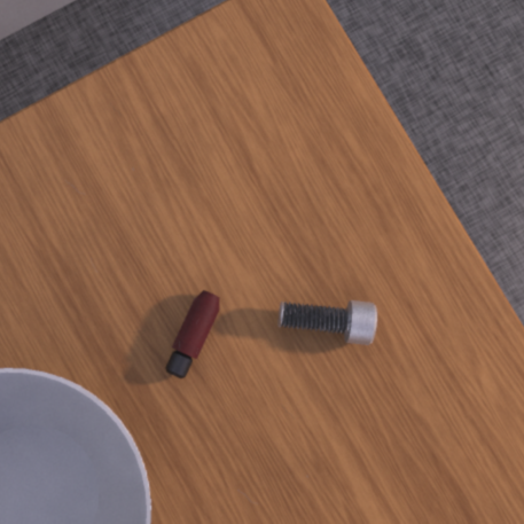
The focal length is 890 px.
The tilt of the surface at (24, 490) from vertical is 90 degrees.
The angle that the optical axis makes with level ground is 82 degrees.
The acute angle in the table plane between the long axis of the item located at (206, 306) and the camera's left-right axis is 66 degrees.
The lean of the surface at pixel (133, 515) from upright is 26 degrees.
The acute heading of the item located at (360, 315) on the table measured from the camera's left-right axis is 6 degrees.
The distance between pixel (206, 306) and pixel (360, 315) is 3 inches.
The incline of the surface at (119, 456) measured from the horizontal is 59 degrees.
